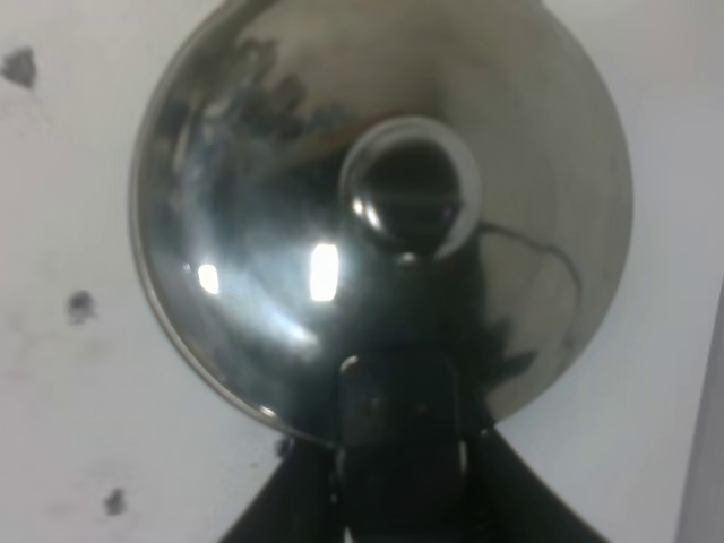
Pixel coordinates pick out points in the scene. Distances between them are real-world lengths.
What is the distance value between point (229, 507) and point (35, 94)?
189mm

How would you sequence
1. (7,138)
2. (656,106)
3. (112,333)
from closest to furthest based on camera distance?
(7,138) < (112,333) < (656,106)

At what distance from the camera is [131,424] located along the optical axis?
0.278m

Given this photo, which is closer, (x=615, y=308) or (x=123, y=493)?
(x=123, y=493)

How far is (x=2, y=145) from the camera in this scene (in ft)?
0.743

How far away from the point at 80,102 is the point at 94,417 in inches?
4.74

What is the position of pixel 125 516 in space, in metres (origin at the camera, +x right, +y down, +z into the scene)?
(-0.100, 0.102, 0.291)

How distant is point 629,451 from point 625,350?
2.81 inches

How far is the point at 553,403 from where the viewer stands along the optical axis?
0.374 metres

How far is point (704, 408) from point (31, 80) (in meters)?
0.402

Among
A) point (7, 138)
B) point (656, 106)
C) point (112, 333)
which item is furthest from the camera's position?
point (656, 106)

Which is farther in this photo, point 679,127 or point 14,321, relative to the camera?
point 679,127

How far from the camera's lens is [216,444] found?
297mm

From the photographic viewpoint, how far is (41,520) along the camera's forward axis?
10.88 inches

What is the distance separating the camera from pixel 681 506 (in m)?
0.451

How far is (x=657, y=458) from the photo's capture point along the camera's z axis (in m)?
0.427

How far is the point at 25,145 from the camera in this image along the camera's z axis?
0.229m

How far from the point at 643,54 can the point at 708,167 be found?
77 mm

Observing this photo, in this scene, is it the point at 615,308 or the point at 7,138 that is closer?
the point at 7,138

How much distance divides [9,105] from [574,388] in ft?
0.980

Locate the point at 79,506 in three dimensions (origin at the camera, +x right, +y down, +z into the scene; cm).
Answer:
(-11.5, 9.4, 28.1)

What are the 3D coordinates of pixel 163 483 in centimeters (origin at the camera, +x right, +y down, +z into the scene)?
(-8.5, 8.9, 29.3)

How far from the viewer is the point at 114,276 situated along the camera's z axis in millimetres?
255
